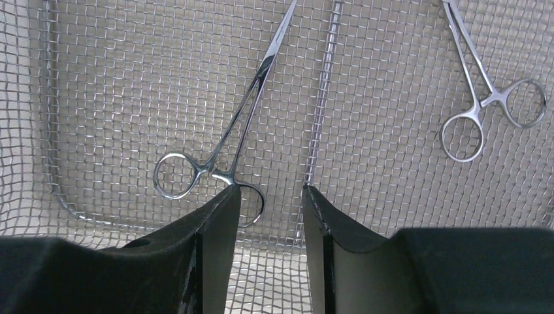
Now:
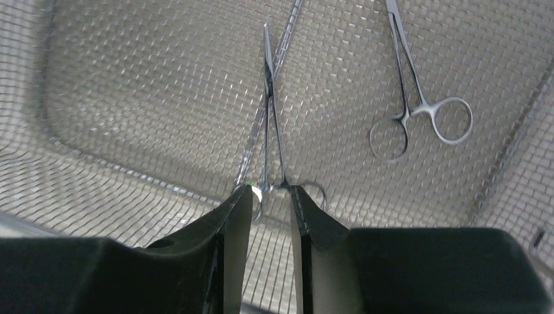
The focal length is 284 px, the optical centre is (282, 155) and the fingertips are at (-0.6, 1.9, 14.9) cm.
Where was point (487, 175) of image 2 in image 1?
out of view
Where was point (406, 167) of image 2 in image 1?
[480, 163]
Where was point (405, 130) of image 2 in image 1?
[477, 125]
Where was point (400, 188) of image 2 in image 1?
[477, 188]
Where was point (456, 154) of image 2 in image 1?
[531, 139]
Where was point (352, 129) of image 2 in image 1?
[418, 135]
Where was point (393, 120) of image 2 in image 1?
[461, 117]
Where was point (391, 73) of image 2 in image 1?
[450, 67]
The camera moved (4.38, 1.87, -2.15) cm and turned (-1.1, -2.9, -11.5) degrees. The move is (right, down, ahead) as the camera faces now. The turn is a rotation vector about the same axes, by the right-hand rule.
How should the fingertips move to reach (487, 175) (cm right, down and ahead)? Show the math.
Same point in image 1: out of view, so can't triangulate
Depth by eye ≈ 18.1 cm
Right of the camera ≈ 13.3 cm
Down from the camera ≈ 1.3 cm
Offset = (right, down, depth) - fingertips = (13.3, 1.3, 18.1) - (-0.6, 1.9, 14.9) = (13.9, -0.6, 3.2) cm
Between the fingers? no
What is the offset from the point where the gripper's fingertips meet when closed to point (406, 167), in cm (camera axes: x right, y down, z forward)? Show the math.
Same point in image 1: (480, 163)
Lens distortion: small
Corrected for the turn = (480, 163) rotated by (1.1, 2.9, 11.5) degrees = (496, 200)
Disparity in x = 496 - 406 = 90 px
Pixels from centre = 496 - 282 = 214 px
Depth = (focal length × move right - pixels from centre × move ahead) / disparity = (284 × 4.38 - 214 × (-2.15)) / 90 = (1243.92 - (-460.1)) / 90 = 1704.02 / 90 = 18.9 cm
Right of the camera = (x - centre x) × depth / focal length = (406 - 282) × 18.9 / 284 = 8.3 cm
Down from the camera = (y - centre y) × depth / focal length = (167 - 155) × 18.9 / 284 = 0.8 cm
Offset = (right, down, depth) - fingertips = (8.3, 0.8, 18.9) - (-0.6, 1.9, 14.9) = (8.9, -1.1, 4.0) cm
Between the fingers? no
